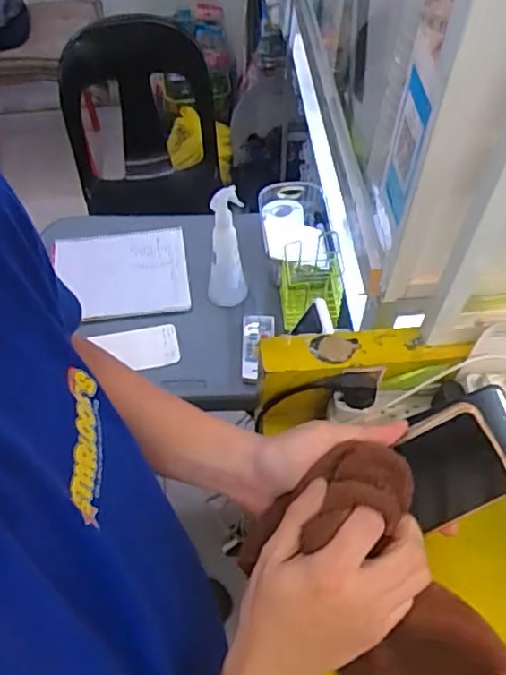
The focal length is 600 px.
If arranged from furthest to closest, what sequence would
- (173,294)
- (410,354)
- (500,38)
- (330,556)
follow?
(173,294)
(410,354)
(500,38)
(330,556)

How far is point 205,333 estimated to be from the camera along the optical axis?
3.413 ft

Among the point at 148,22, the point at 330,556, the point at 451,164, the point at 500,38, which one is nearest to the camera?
the point at 330,556

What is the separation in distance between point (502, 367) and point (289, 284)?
43.9cm

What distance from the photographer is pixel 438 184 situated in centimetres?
62.0

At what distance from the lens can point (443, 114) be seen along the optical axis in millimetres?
567

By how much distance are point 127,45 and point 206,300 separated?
2.371 feet

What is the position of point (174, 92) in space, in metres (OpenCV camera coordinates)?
(-0.263, -0.816, 2.019)

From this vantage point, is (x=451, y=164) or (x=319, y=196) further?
(x=319, y=196)

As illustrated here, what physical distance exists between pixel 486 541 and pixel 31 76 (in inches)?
64.57

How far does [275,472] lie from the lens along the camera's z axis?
0.430m

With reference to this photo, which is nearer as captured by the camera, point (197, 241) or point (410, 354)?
point (410, 354)

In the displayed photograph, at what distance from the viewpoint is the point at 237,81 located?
2173 millimetres

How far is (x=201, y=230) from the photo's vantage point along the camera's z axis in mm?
1170

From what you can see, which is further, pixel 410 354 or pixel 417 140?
pixel 410 354

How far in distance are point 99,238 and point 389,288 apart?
0.644 meters

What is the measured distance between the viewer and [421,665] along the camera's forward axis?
43.4cm

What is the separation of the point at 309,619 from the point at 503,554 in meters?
0.369

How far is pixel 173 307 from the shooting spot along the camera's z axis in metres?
1.056

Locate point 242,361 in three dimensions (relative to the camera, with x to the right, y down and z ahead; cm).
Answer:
(-1.8, 3.9, 99.6)

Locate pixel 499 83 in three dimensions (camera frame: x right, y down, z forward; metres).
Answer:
(0.205, -0.211, 0.510)

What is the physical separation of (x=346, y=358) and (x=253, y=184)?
3.964 feet

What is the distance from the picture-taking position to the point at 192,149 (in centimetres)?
190.5
